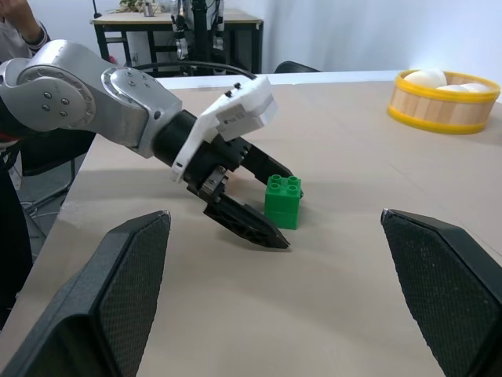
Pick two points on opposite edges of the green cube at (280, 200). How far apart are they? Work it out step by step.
Actual span ≈ 2.9 cm
Opposite edges: (265, 199), (299, 203)
Span in pixels = √((299 - 265)² + (203 - 199)²) = 34 px
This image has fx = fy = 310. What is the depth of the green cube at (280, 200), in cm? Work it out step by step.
Depth = focal length × actual span / span in pixels = 310 × 2.9 / 34 = 26.4 cm
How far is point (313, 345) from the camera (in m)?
0.19
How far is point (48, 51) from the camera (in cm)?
22.6
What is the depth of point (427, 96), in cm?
48.6
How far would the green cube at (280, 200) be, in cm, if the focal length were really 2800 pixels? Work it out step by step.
Depth = focal length × actual span / span in pixels = 2800 × 2.9 / 34 = 238.8 cm
